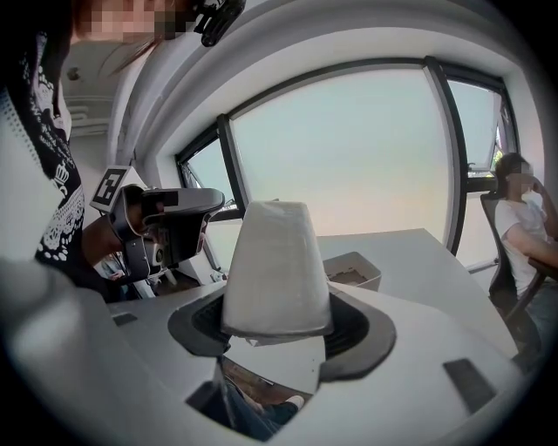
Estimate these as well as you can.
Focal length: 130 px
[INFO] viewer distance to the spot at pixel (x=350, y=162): 76 centimeters
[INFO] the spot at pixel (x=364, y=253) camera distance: 44 centimeters
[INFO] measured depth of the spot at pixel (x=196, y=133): 107 centimeters
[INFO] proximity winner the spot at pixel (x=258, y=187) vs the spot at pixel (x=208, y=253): The spot at pixel (x=258, y=187)
